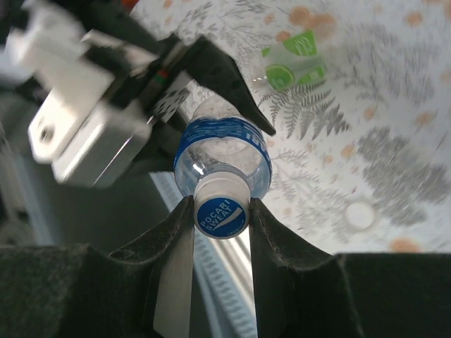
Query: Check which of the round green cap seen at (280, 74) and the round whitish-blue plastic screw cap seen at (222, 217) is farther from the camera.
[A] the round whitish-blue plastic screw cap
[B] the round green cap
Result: B
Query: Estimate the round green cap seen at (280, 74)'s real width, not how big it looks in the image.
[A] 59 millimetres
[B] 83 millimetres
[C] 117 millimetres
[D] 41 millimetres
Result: D
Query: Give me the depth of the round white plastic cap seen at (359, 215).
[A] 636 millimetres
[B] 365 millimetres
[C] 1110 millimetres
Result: B
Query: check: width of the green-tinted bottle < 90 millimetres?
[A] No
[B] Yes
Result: B
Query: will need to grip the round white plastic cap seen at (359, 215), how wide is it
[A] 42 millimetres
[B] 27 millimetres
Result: A
